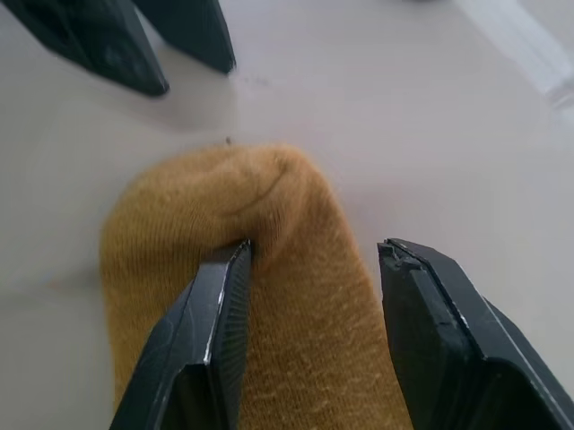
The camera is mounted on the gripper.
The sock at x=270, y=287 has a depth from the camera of 0.10 meters.
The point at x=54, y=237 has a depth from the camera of 0.10 meters.
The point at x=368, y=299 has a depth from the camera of 0.10 meters.
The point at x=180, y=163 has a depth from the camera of 0.11 meters.
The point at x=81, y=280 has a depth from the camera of 0.09 meters.
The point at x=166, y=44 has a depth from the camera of 0.14 meters.
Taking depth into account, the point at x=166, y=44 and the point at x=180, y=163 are 0.07 meters apart.
